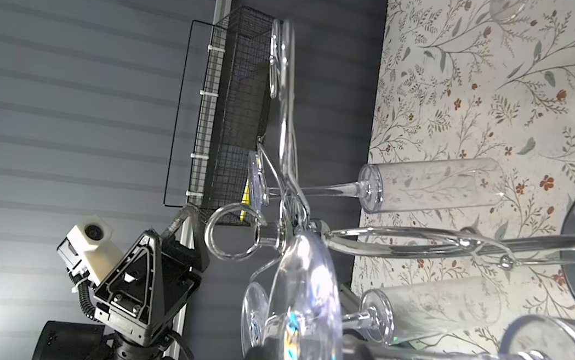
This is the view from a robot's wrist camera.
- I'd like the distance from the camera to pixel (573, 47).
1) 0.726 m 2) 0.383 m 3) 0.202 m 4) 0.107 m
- 2
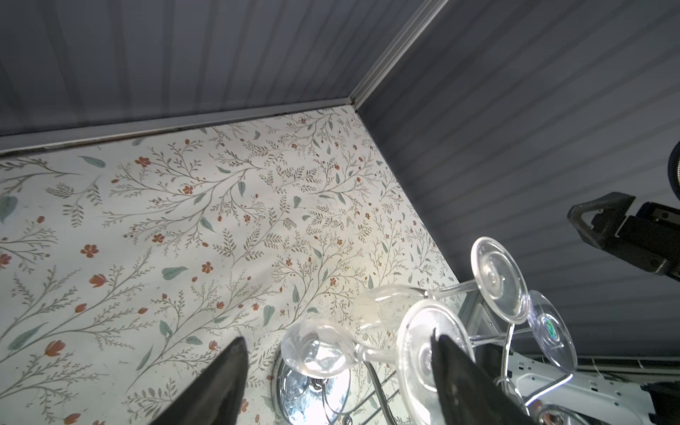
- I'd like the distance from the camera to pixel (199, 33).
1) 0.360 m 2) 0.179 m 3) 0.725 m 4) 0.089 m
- 1
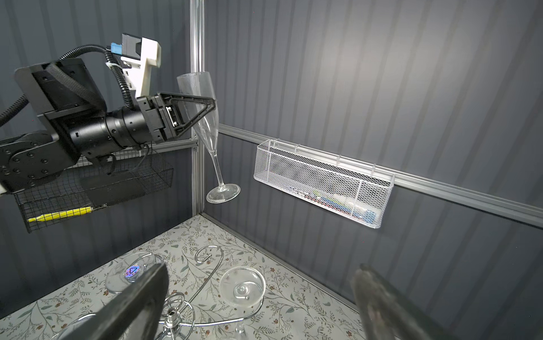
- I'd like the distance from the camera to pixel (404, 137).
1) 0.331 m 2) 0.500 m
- 2
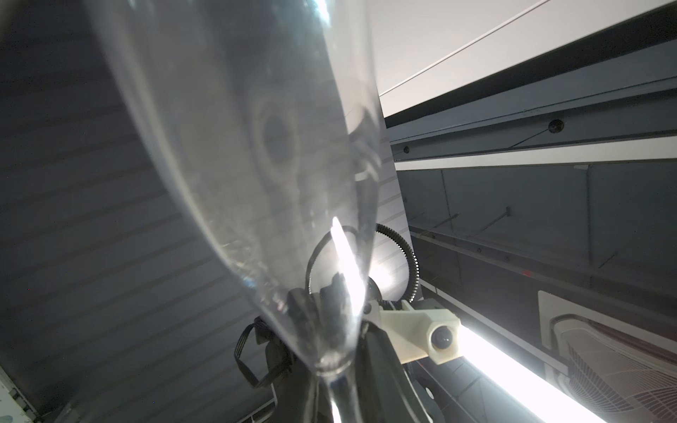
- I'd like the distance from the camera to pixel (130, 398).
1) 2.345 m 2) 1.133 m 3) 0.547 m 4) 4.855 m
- 3
